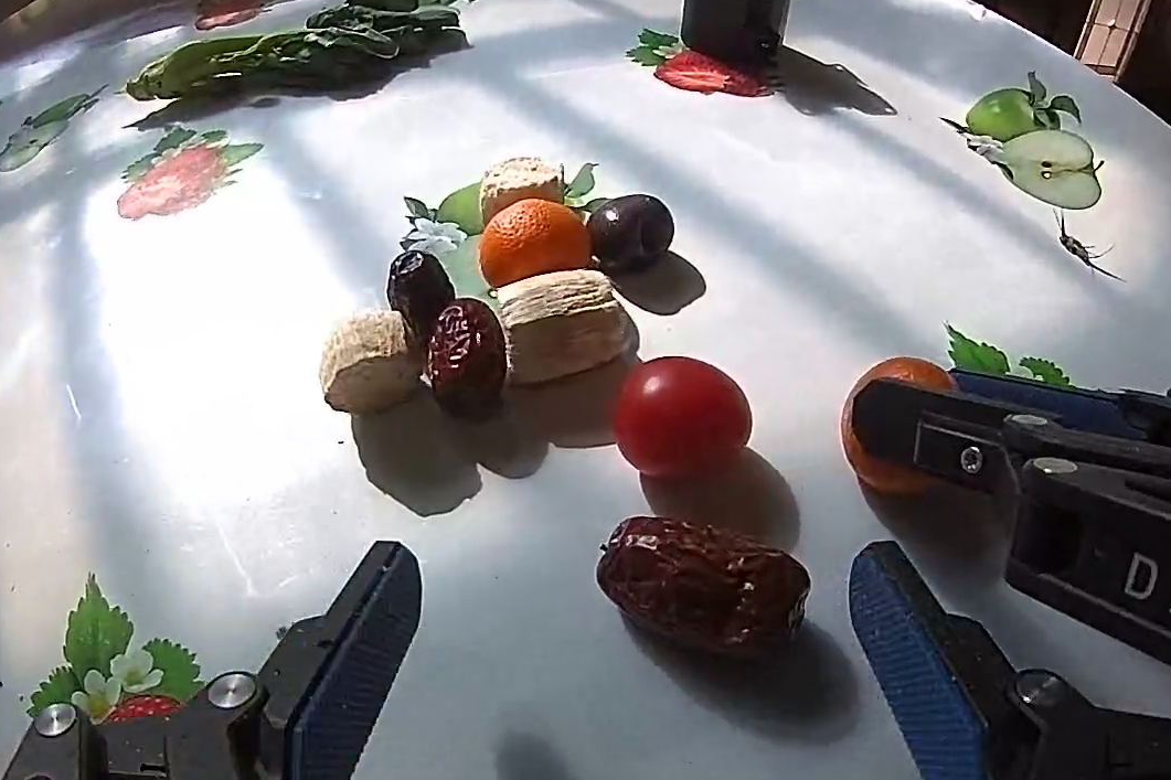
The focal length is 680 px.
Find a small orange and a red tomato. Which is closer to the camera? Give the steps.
Small orange: at (531, 237), depth ≈ 18.5 cm
Red tomato: at (679, 412), depth ≈ 15.2 cm
Compare the depths: 15.2 < 18.5
Closer to the camera: red tomato
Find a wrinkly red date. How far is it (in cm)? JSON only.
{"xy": [703, 586], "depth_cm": 12.6}
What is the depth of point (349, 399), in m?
0.158
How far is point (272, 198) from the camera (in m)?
0.235
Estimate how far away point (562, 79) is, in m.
0.306
